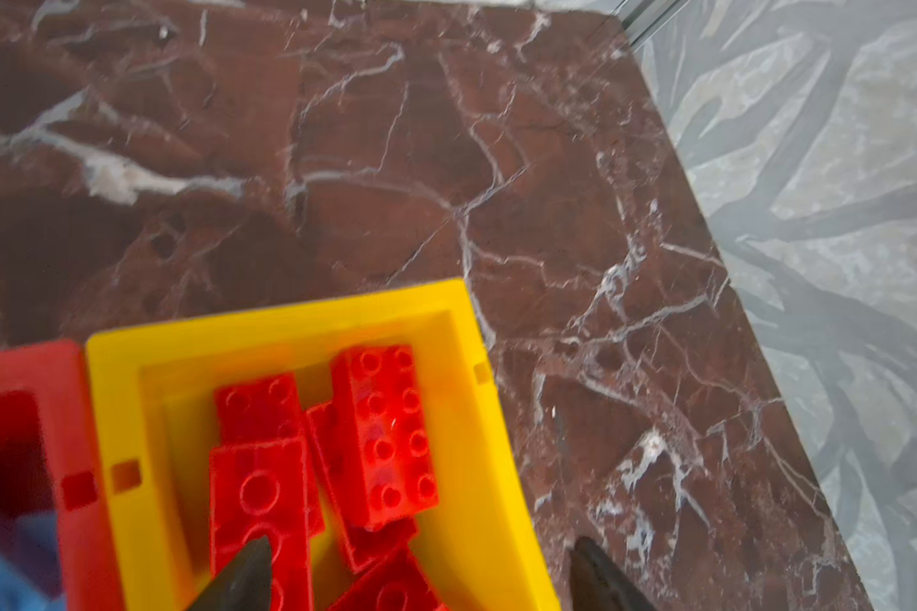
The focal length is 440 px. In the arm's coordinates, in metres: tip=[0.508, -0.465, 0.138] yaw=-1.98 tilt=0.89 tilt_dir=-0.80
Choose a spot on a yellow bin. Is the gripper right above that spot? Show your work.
Yellow bin: at (284, 321)
Spot straight below the gripper: (319, 529)
Error right in the image ≈ -0.027 m
Error up in the image ≈ 0.060 m
Image right, in the arm's axes = (cos(yaw), sin(yaw)) = (cos(-1.98), sin(-1.98)) = (-0.398, -0.917)
Image up, in the arm's axes = (-sin(yaw), cos(yaw)) = (0.917, -0.398)
Move = error right · image right + error up · image up = -0.027 · (-0.398, -0.917) + 0.060 · (0.917, -0.398) = (0.066, 0.001) m
Target = tip + move = (0.508, -0.465) + (0.066, 0.001) = (0.574, -0.464) m
Length of the move = √(0.066² + 0.001²) = 0.066 m
Lined up (within 0.02 m)? 0.066 ≥ 0.02, so no
